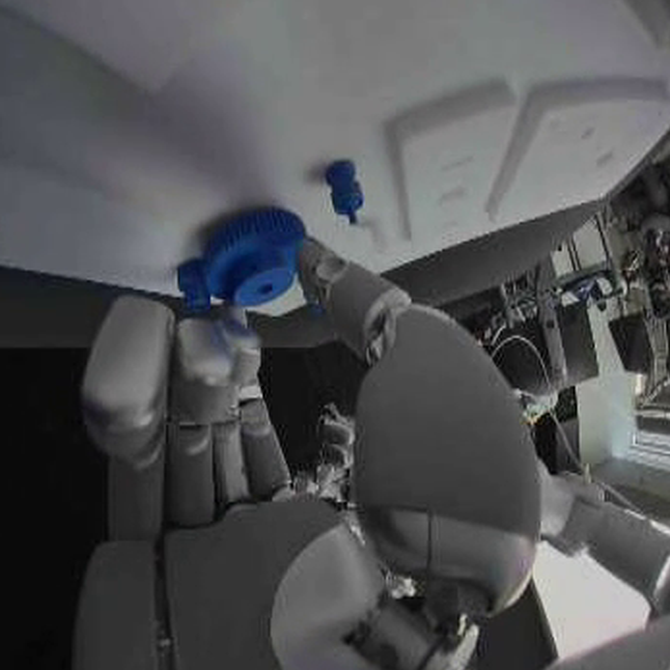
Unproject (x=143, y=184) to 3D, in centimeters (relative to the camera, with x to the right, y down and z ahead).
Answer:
(-6.8, -4.6, 7.3)

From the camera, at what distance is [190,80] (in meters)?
0.050

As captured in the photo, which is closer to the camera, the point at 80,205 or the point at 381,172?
the point at 80,205

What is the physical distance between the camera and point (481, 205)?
0.519 ft

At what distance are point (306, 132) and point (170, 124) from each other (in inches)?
1.79

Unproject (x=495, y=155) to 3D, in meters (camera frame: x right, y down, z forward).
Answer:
(0.080, -0.070, 0.106)

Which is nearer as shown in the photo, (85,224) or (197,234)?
(85,224)

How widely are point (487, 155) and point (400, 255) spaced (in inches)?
4.86

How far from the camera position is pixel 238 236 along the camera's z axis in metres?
0.108

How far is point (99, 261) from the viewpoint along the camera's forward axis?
0.096 m

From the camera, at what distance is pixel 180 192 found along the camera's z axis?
85 millimetres

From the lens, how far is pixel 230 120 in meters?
0.067

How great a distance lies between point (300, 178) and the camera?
10.4cm

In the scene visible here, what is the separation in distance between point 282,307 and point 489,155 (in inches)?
8.74

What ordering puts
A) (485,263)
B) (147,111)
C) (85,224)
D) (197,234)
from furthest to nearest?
(485,263)
(197,234)
(85,224)
(147,111)

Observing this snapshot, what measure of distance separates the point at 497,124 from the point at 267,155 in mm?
94

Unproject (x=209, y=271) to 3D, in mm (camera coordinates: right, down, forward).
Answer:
(-61, -26, 117)

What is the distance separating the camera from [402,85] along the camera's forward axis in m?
0.072

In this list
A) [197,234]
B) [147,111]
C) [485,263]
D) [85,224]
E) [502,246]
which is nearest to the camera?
[147,111]

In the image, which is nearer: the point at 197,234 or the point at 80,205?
the point at 80,205

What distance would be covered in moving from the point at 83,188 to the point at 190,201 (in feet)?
0.143

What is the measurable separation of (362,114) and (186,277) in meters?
0.111

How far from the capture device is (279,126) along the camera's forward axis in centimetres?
7.6
